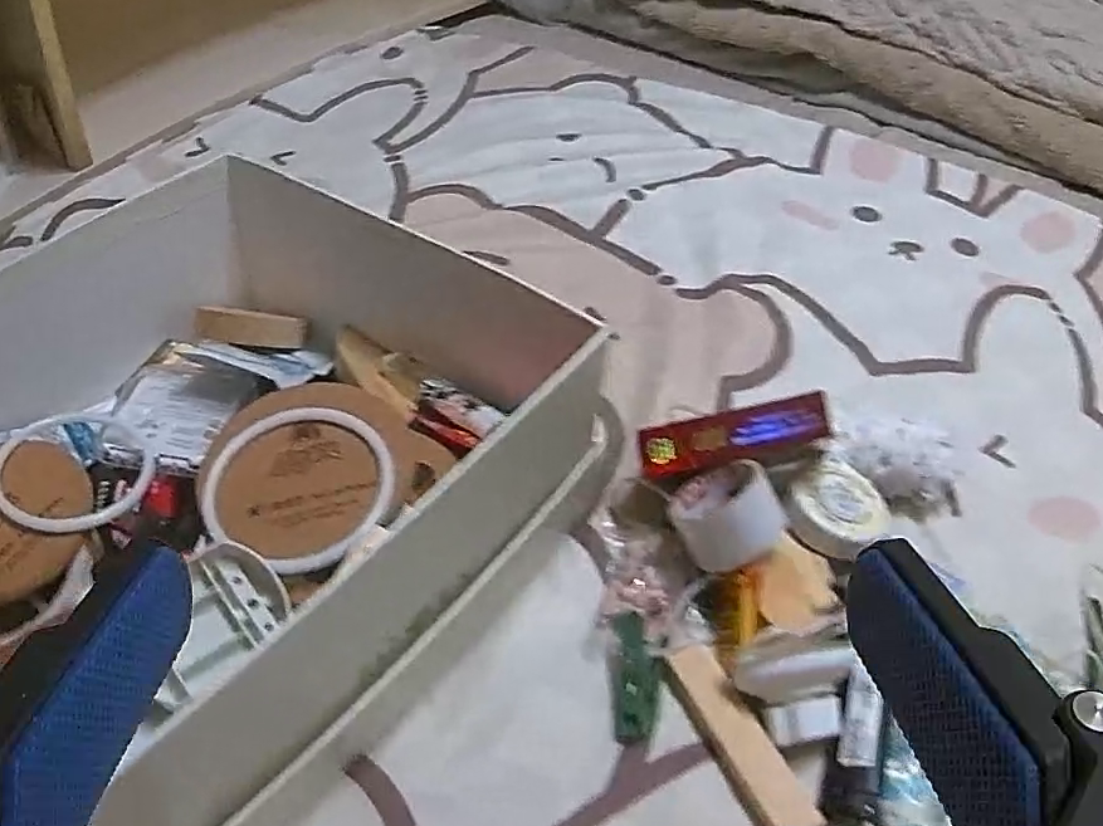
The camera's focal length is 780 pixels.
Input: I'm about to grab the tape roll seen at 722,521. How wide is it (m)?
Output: 0.044 meters
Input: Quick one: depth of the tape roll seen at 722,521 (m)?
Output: 0.300 meters
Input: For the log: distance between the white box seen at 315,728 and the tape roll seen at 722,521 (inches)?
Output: 6.9 inches
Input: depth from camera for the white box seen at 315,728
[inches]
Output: 9.2 inches
